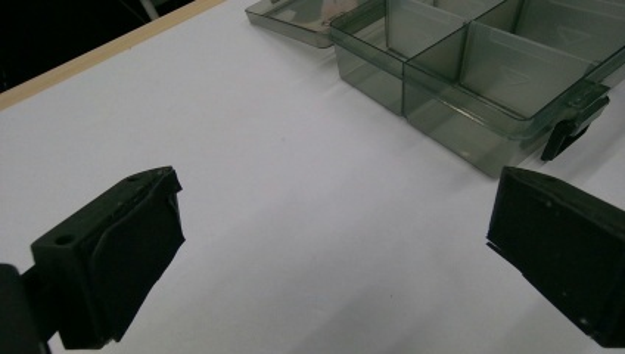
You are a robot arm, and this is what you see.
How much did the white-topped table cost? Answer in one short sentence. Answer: The photo can't tell us how much the table cost.
How far into the scene is the spot at pixel (437,176), counting from the camera? (Unit: inches) Answer: Looking through the camera, the spot at pixel (437,176) is about 6.6 inches away.
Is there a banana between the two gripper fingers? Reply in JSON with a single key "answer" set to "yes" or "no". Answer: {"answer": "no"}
What distance is the black latch seen at (571,129) from the camera at? (Unit: inches) Answer: The black latch seen at (571,129) sits 5.4 inches from the camera.
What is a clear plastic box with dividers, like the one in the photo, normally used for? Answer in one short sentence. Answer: It is normally used for storing and sorting small items in separate compartments.
Which object, the box seen at (472,74) or the spot at pixel (126,207), has more distance to the camera? Answer: Comparing the box seen at (472,74) with the spot at pixel (126,207), the object at greater depth is the box seen at (472,74).
Can you estimate how far the box seen at (472,74) is from the spot at pixel (432,224)? (Unit: inches) Answer: The distance separating the spot at pixel (432,224) and the box seen at (472,74) is roughly 3.9 inches.
